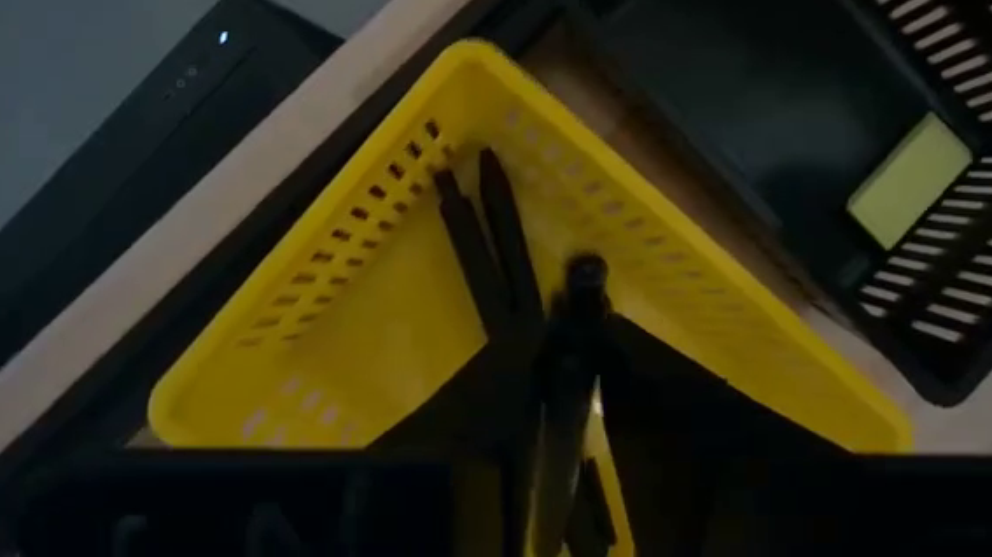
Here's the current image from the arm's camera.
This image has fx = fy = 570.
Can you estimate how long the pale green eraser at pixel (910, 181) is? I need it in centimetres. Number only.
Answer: 4.6
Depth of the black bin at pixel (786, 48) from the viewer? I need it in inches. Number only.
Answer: 7.5
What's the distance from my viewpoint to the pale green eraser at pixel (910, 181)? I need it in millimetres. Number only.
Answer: 189
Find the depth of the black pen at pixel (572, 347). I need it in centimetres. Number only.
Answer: 9.6
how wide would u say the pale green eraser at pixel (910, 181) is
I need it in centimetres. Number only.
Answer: 2.3
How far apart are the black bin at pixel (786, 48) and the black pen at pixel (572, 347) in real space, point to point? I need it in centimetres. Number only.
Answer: 14.9
